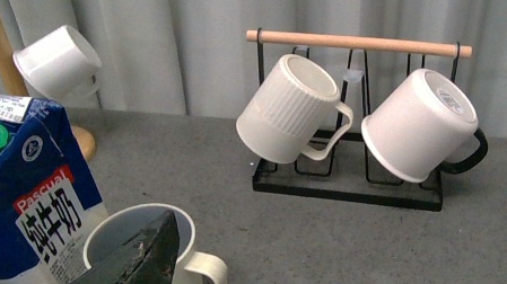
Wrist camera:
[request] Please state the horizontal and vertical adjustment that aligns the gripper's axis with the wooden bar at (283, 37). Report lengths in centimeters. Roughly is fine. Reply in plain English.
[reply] The gripper should go 5 cm to the left and 10 cm down.
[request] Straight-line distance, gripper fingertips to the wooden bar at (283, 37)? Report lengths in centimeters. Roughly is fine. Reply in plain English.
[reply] approx 43 cm
